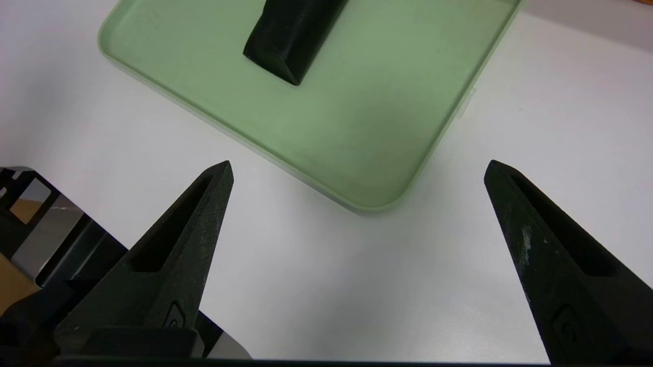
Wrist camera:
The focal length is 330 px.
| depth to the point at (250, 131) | 31 cm |
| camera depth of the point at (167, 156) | 32 cm |
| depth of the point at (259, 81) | 32 cm |
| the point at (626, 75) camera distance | 26 cm |
